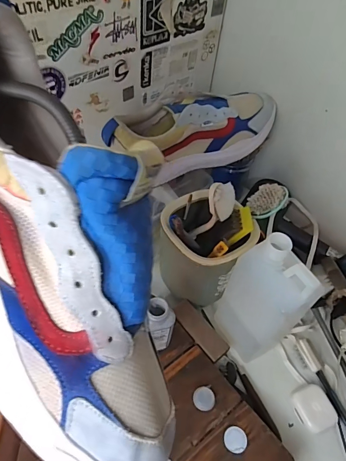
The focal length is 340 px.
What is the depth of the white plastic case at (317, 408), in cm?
46.0
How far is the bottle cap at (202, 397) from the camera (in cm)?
43.3
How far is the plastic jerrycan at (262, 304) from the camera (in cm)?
45.2
